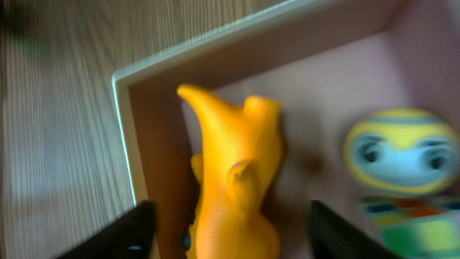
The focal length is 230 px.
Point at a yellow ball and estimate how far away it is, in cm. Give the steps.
Position in the image: (401, 152)
Endpoints: (401, 108), (401, 196)
Size in the image = 196 - 108 = 88 px
True size ~ 5.3 cm
Depth = focal length * true size / size in the image = 230 * 5.3 / 88 = 13.9 cm
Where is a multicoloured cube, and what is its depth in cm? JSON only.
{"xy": [414, 224], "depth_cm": 12.9}
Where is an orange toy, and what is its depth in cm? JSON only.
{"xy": [233, 234], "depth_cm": 15.3}
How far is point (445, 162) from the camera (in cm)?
12.8
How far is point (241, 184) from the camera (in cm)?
14.9
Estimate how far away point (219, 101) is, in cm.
16.5
